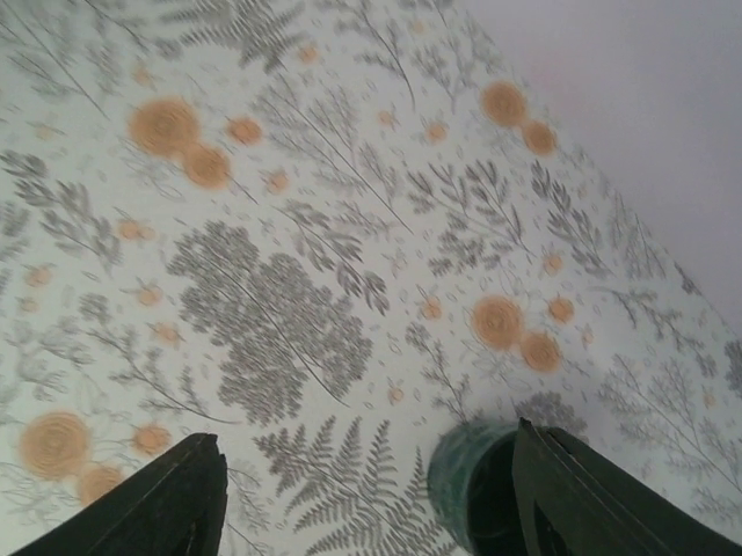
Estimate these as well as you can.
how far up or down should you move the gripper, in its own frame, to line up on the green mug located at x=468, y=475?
Down: 13.8 cm
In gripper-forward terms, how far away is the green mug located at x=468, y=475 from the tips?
About 12.7 cm
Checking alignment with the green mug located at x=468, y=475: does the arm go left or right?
Right
